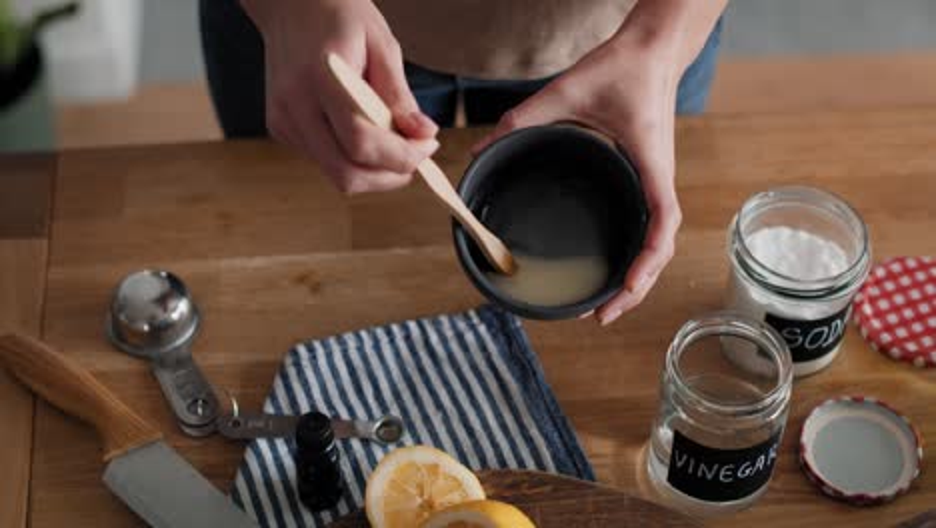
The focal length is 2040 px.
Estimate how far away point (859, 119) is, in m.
1.386
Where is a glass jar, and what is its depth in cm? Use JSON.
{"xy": [719, 415], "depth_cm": 114.3}
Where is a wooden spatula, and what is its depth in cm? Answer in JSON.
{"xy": [425, 169], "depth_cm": 111.7}
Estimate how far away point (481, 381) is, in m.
1.253
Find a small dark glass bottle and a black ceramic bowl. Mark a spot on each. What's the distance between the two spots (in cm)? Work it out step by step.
Small dark glass bottle: at (317, 463), depth ≈ 116.4 cm
Black ceramic bowl: at (555, 209), depth ≈ 118.2 cm
Offset in the image plane ≈ 19.9 cm
Depth offset = 118.2 - 116.4 = 1.8 cm
Straight-line distance = sqrt(offset in the image plane^2 + depth offset^2) = sqrt(19.9^2 + 1.8^2) = 20.0 cm
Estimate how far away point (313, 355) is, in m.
1.259
